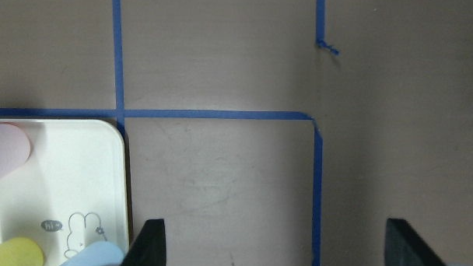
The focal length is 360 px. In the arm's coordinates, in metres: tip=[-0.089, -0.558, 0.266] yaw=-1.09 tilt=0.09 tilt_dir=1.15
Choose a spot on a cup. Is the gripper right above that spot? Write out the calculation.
Cup: at (101, 258)
Spot straight below the gripper: (275, 134)
Offset right in the picture ≈ -0.202 m
Offset up in the picture ≈ -0.135 m
Picture right, in the arm's axes = (cos(yaw), sin(yaw)) = (cos(-1.09), sin(-1.09)) = (0.462, -0.887)
Picture up, in the arm's axes = (-sin(yaw), cos(yaw)) = (0.887, 0.462)
Move = offset right · picture right + offset up · picture up = -0.202 · (0.462, -0.887) + (-0.135) · (0.887, 0.462) = (-0.213, 0.117) m
Target = tip + move = (-0.089, -0.558) + (-0.213, 0.117) = (-0.302, -0.441) m
Distance to move = √((-0.213)² + 0.117²) = 0.243 m
Lined up (within 0.02 m)? 0.243 ≥ 0.02, so no
